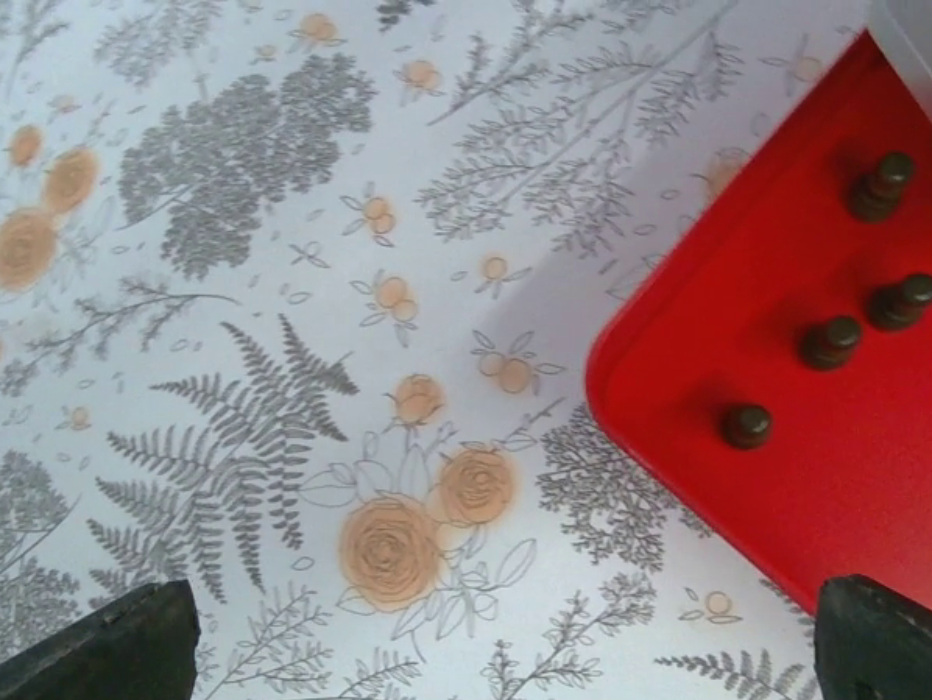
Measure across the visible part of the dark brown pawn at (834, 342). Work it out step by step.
Real size ≈ 2.0 cm
Opposite edges: (801, 357), (861, 331)
Apparent size = √((861 - 801)² + (357 - 331)²) = 65 px
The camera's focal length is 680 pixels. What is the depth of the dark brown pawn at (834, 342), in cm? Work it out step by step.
Distance = focal length × real size / apparent size = 680 × 2.0 / 65 = 20.9 cm
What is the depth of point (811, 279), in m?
0.223
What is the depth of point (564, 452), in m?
0.239
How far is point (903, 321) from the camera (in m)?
0.209
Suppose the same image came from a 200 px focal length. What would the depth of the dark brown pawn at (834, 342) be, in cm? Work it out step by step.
Distance = focal length × real size / apparent size = 200 × 2.0 / 65 = 6.2 cm
